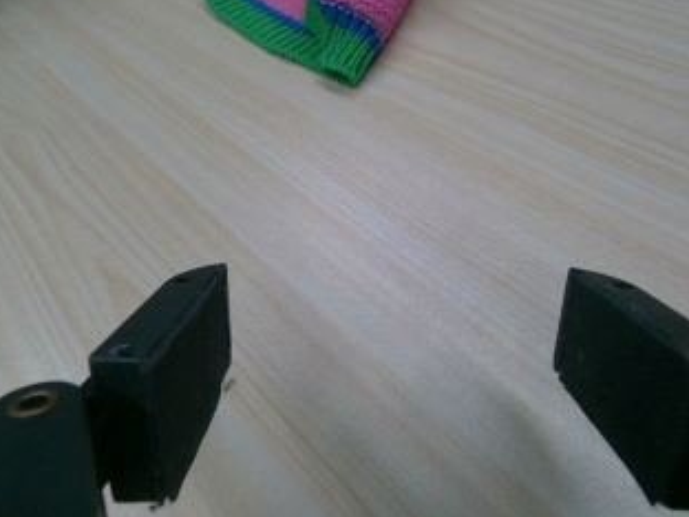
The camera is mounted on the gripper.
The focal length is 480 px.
Is point (x=520, y=383) nearer to the camera than point (x=305, y=195), or the other way round? point (x=520, y=383)
Which is further off, point (x=197, y=151) or point (x=442, y=376)? point (x=197, y=151)
What depth would a depth sensor at the camera report for point (x=564, y=350)? Answer in cm. Round it. about 9cm
depth of point (x=491, y=480)
Answer in cm. Round it. about 11cm
How far from the camera would you say point (x=341, y=429) is? Answer in cm. Round it. about 12cm
